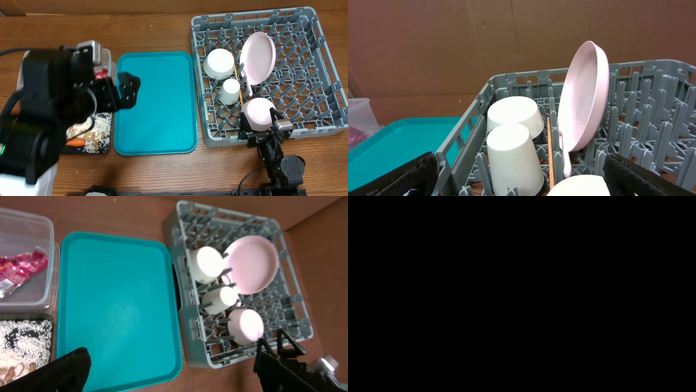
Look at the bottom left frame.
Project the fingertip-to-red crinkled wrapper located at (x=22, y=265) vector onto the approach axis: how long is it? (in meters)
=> 0.300
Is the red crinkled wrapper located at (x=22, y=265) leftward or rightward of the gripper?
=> left
